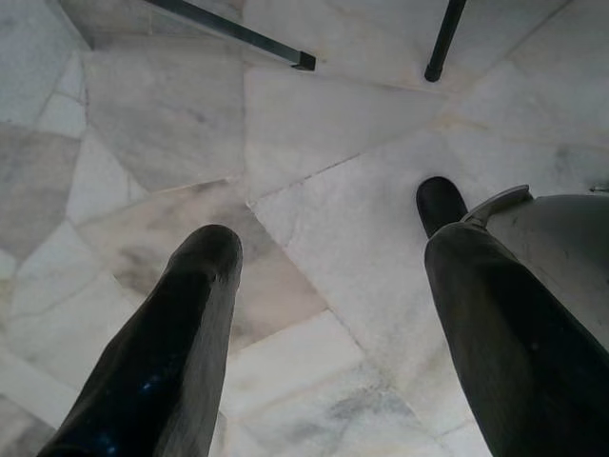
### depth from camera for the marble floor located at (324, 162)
I'd say 0.597 metres.

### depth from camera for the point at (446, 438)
I'd say 0.612 metres.

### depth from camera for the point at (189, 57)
I'd say 0.608 metres.

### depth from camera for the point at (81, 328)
I'd say 0.713 metres.

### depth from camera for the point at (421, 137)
I'd say 0.570 metres.

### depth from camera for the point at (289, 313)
I'd say 0.633 metres.

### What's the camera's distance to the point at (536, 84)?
Maybe 0.537 metres.

